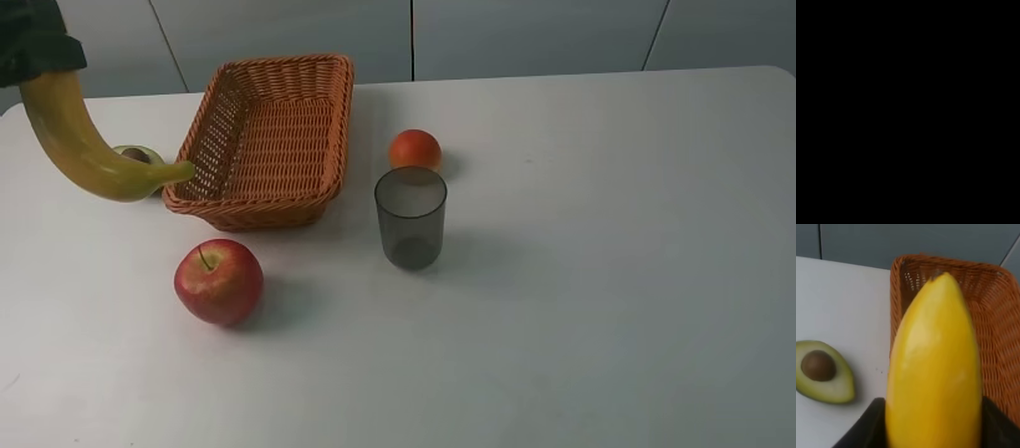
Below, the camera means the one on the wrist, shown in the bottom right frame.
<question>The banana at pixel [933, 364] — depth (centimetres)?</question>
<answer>Close to 8.0 cm.</answer>
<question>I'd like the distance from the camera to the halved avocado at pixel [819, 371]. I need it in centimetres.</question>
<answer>Approximately 32.3 cm.</answer>
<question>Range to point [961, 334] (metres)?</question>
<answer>It's 0.084 m away.</answer>
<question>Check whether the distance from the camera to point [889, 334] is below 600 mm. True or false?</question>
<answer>True.</answer>
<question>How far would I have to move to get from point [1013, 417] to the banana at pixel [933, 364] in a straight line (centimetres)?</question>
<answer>I'd say 32.4 cm.</answer>
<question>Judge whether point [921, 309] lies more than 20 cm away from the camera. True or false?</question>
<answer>False.</answer>
